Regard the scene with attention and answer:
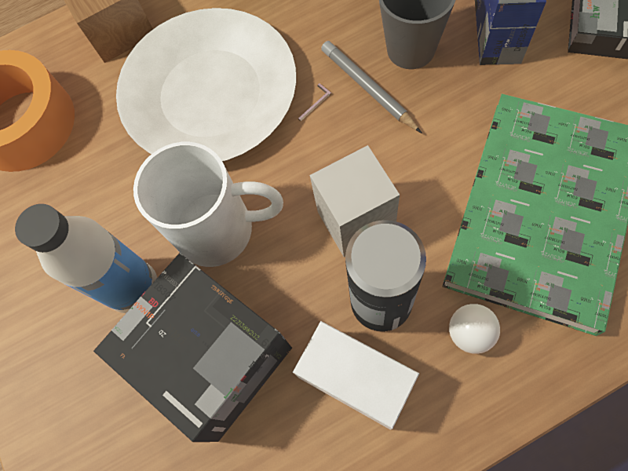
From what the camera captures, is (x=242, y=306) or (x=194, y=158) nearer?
(x=242, y=306)

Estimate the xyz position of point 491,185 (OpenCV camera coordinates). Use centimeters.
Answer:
(15.6, -4.4, 50.8)

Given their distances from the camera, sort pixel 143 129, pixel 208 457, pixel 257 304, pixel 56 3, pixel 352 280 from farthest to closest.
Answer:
1. pixel 56 3
2. pixel 143 129
3. pixel 257 304
4. pixel 208 457
5. pixel 352 280

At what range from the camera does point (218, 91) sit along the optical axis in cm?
58.6

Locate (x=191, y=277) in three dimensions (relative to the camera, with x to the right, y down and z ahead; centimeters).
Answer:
(-9.4, 3.2, 44.6)

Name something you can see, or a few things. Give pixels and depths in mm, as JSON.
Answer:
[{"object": "marker", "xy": [368, 85], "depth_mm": 564}, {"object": "block", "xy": [353, 195], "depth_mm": 453}, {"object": "bottle", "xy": [85, 257], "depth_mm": 407}, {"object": "book", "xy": [545, 216], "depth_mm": 494}]

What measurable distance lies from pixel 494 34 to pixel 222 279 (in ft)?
1.100

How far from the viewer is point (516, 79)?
1.854 feet

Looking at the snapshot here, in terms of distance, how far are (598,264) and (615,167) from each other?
9.2 centimetres

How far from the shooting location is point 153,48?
59.7cm

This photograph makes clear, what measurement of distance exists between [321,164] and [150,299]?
0.208m

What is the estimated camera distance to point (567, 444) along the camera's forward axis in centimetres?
85.2

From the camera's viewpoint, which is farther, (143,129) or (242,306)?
(143,129)

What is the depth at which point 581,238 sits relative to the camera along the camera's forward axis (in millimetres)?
485

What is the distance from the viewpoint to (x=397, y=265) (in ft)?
1.228

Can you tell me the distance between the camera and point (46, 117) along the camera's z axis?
0.549 m

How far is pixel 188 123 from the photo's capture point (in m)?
0.577

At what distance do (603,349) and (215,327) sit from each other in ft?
1.032
